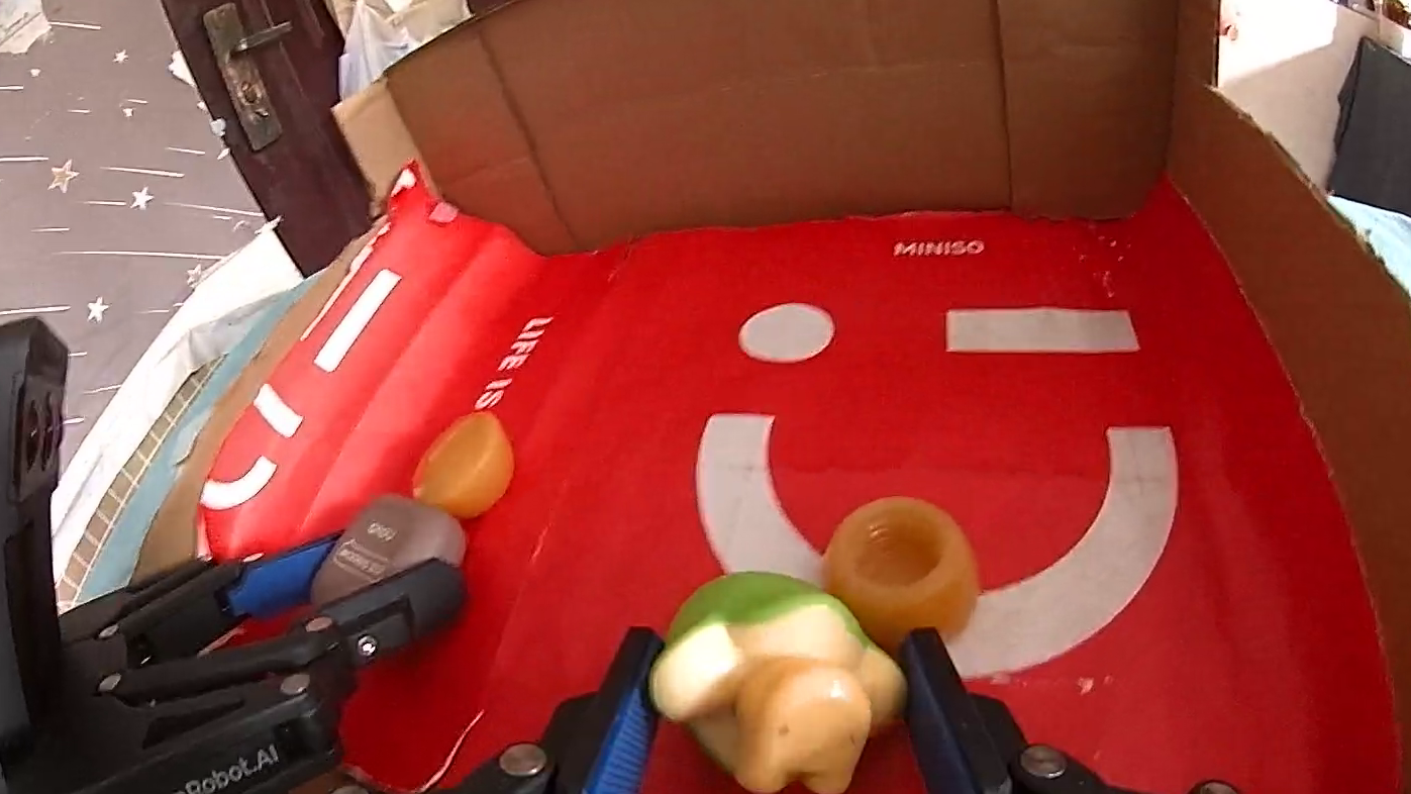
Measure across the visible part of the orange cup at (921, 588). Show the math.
True size ~ 3.6 cm
Endpoints: (851, 513), (961, 631)
Size in pixels = sqrt((961 - 851)**2 + (631 - 513)**2) = 161 px
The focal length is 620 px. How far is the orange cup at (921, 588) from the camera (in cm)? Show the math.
Depth = focal length * true size / size in pixels = 620 * 3.6 / 161 = 13.9 cm
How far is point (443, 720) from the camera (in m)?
0.143
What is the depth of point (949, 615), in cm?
12.5
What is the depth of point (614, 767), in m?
0.081
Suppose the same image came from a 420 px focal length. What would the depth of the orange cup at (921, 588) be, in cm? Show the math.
Depth = focal length * true size / size in pixels = 420 * 3.6 / 161 = 9.4 cm
